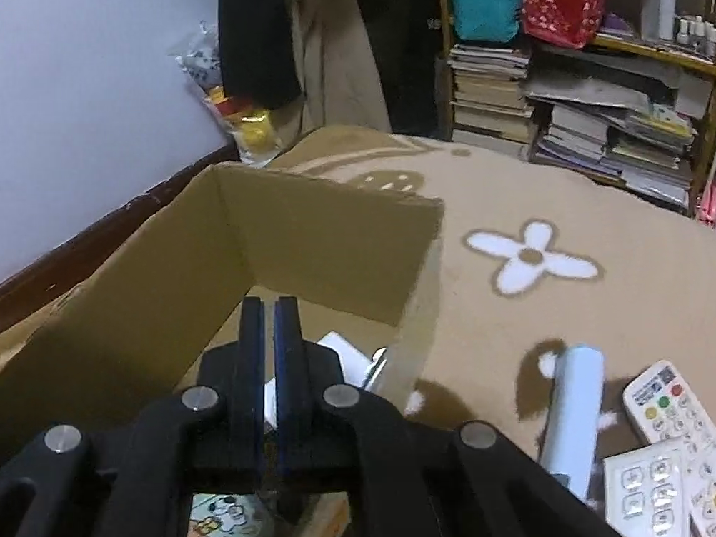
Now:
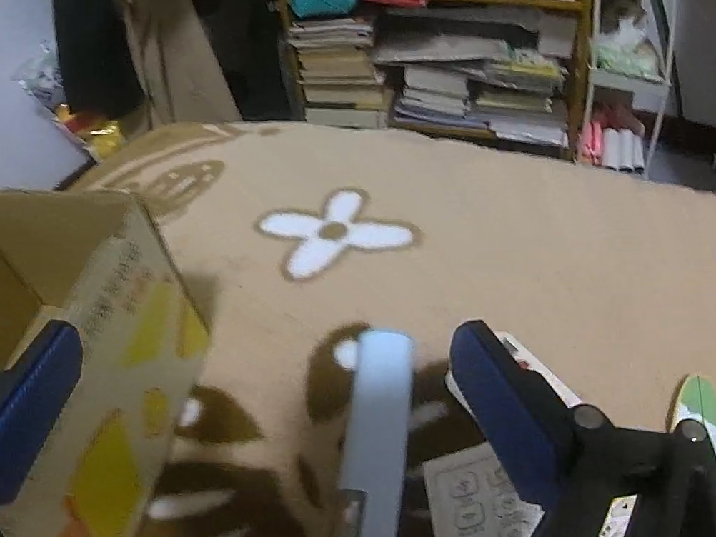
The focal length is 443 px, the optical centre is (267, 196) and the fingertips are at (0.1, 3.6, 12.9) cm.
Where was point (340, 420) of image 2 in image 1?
[541, 419]
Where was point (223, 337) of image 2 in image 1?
[443, 337]
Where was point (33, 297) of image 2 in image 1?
[250, 275]
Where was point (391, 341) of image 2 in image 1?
[592, 357]
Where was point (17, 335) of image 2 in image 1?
[229, 310]
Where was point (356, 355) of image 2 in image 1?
[556, 366]
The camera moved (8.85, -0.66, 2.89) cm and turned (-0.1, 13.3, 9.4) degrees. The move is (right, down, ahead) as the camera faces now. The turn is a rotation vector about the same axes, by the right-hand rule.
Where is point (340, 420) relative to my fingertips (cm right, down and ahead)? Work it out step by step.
In image 1: (541, 419)
Lens distortion: too large to triangulate
Depth by eye ~ 19.1 cm
Right of the camera ~ 3.5 cm
Down from the camera ~ 10.8 cm
From the fingertips = (right, down, depth) - fingertips = (3.5, 10.8, 19.1) - (0.1, 3.6, 12.9) = (3.4, 7.2, 6.2) cm
If I closed now, would that point be between the fingertips? no
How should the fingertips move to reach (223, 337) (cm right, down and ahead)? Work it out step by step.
In image 1: (443, 337)
Lens distortion: too large to triangulate
Depth by eye ~ 24.5 cm
Right of the camera ~ -2.6 cm
Down from the camera ~ 8.1 cm
From the fingertips = (right, down, depth) - fingertips = (-2.6, 8.1, 24.5) - (0.1, 3.6, 12.9) = (-2.7, 4.5, 11.6) cm
If I closed now, would that point be between the fingertips? no
